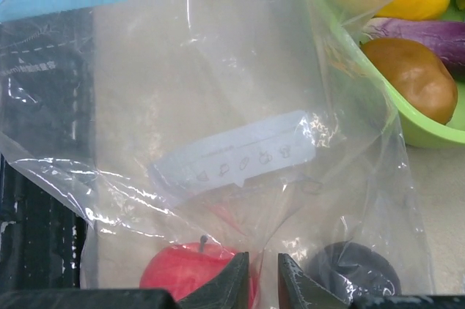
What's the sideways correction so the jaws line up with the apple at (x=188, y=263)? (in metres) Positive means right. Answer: -0.045
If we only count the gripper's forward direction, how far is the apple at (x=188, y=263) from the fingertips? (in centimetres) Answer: 2.3
